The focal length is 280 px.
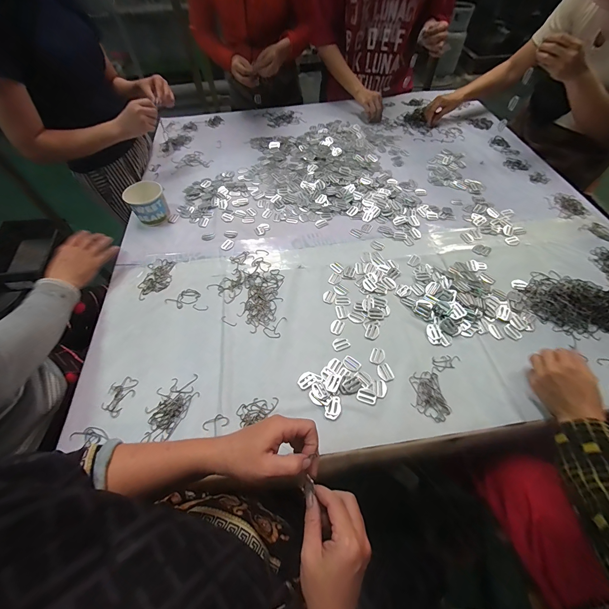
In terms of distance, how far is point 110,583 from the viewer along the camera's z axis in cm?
19.8

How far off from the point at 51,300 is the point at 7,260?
115.5 cm

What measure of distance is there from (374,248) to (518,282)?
0.32 meters

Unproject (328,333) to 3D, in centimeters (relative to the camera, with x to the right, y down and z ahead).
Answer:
(4.8, 5.6, 56.1)

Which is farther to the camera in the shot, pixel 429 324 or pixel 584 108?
pixel 584 108

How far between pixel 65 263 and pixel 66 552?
1.839 ft

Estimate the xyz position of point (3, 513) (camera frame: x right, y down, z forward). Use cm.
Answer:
(-18.3, 12.6, 17.3)

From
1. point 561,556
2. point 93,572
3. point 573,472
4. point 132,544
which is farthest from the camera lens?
point 561,556

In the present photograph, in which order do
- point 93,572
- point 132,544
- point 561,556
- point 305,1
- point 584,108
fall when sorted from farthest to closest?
point 305,1
point 584,108
point 561,556
point 132,544
point 93,572

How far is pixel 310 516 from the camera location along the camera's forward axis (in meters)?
0.32

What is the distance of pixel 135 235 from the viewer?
2.434ft

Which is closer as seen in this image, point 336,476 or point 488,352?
point 336,476

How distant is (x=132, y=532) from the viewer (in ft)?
0.74

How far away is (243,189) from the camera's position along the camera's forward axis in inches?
33.18

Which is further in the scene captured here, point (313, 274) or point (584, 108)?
point (584, 108)

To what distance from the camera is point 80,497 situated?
0.681 ft

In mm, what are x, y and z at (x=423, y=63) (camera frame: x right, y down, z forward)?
(601, -1219, 1440)

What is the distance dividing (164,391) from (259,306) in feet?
0.77

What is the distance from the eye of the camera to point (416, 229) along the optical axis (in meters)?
0.72

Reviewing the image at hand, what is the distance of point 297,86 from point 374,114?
16.94 inches

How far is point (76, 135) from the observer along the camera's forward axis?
700mm

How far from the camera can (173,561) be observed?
228mm

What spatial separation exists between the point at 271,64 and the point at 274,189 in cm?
55.4
